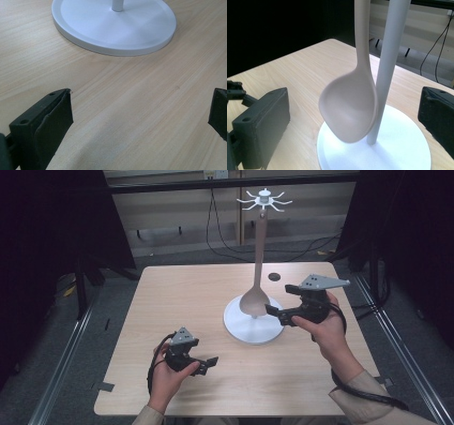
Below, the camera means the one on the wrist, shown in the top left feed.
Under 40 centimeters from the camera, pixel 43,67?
yes
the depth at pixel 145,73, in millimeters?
202 millimeters
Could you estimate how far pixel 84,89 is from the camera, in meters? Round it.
0.18 meters
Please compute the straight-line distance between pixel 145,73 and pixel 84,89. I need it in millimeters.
81 millimeters
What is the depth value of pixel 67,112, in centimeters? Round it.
9 centimeters
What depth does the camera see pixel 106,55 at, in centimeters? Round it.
21 centimeters
